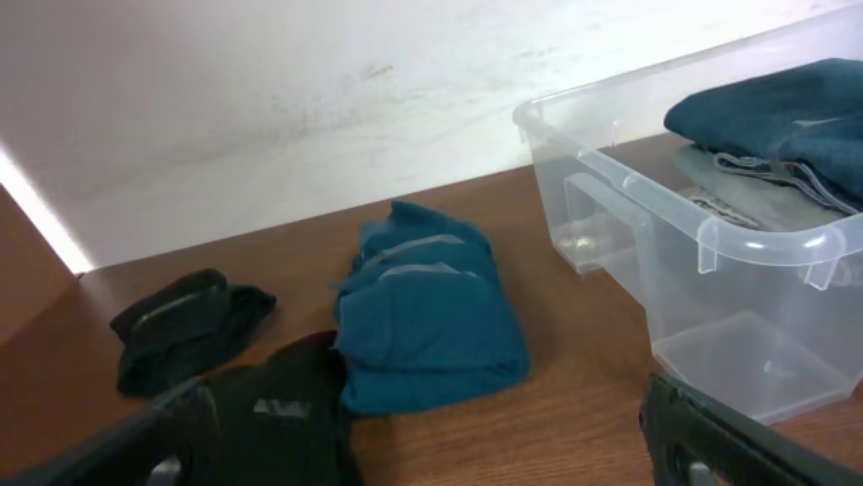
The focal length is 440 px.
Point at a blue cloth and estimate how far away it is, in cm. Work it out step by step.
Location: (429, 342)
Edges: (335, 313), (504, 296)
Span in pixels = sqrt((504 - 335)**2 + (313 - 296)**2) = 170 px
Actual span ~ 11.7 cm
Depth = focal length * actual span / span in pixels = 440 * 11.7 / 170 = 30.3 cm
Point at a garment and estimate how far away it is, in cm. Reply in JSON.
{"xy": [184, 330], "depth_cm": 39.0}
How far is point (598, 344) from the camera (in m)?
0.315
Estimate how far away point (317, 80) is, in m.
0.558
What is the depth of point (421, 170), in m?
0.622
